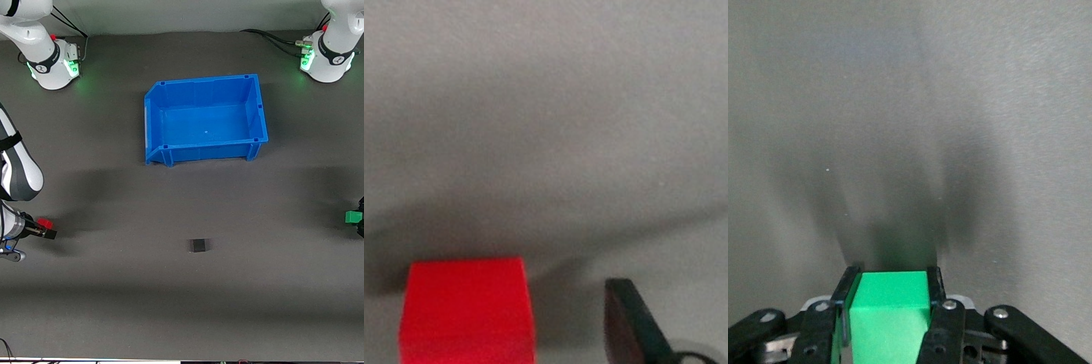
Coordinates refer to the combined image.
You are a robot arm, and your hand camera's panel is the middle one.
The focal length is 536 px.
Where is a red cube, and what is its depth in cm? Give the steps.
Location: (466, 343)
Edges: (399, 352), (534, 346)
Apparent size = √((534 - 399)² + (352 - 346)²) = 135 px
Actual size ≈ 3.2 cm
Distance = focal length · actual size / apparent size = 536 · 3.2 / 135 = 12.7 cm
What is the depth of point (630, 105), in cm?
15.1
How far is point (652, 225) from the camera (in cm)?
16.0
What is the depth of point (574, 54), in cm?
14.7
